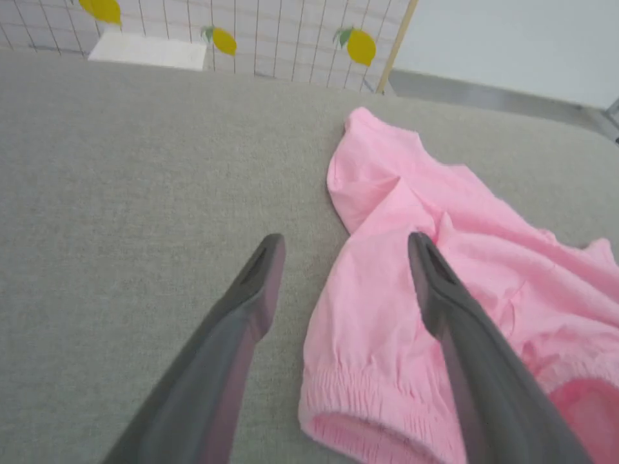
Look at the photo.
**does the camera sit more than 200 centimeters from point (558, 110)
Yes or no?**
no

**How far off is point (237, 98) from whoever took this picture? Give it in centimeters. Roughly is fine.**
roughly 31 centimeters

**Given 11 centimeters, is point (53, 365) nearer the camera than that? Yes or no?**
no

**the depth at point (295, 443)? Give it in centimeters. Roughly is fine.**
roughly 16 centimeters

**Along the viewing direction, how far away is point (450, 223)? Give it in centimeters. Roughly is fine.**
roughly 23 centimeters

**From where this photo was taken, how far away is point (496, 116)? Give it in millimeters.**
roughly 408 millimeters

